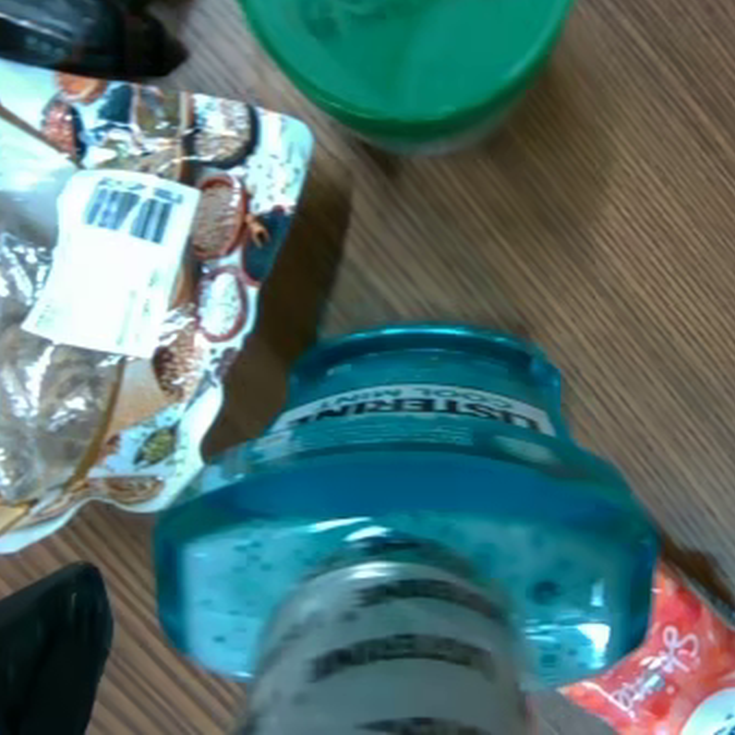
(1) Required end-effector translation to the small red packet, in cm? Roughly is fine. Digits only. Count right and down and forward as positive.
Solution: [8, 11, 8]
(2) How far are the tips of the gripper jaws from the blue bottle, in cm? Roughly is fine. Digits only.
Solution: 2
